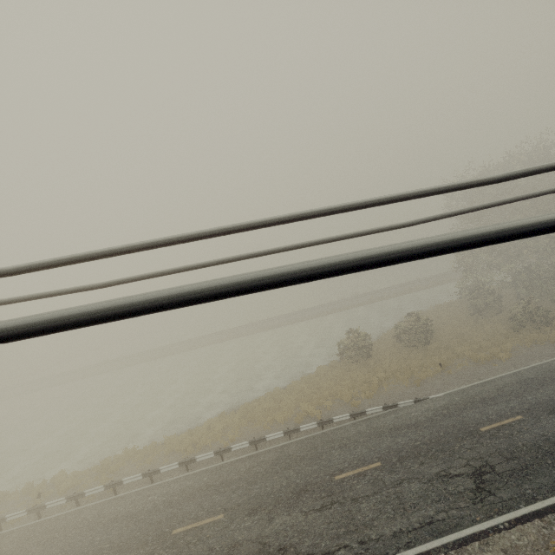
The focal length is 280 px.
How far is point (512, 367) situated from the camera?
1817cm

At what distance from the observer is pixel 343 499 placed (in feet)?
37.7

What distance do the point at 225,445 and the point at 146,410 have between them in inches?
536

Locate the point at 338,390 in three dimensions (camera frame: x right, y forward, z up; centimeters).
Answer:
(446, 2027, -826)

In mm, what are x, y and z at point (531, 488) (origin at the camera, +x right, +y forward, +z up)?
(9326, 10203, -7764)

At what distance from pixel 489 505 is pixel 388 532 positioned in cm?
376

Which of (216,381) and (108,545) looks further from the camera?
(216,381)

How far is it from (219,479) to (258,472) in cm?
212

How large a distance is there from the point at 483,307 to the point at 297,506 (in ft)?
81.7

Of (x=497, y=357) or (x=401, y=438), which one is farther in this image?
(x=497, y=357)

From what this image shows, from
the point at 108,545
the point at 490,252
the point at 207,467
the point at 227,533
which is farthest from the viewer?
the point at 490,252

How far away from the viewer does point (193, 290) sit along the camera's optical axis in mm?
978

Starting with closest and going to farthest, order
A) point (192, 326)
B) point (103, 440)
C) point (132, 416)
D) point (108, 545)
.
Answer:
point (108, 545), point (103, 440), point (132, 416), point (192, 326)

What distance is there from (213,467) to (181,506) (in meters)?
2.46

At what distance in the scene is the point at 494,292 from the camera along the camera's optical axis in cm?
2619

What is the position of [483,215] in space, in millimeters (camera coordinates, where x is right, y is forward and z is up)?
(20097, 27078, 6050)

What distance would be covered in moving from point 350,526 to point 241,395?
615 inches

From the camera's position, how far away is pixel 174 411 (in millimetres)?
25094

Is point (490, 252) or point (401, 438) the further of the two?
point (490, 252)

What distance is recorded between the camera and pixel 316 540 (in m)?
10.2
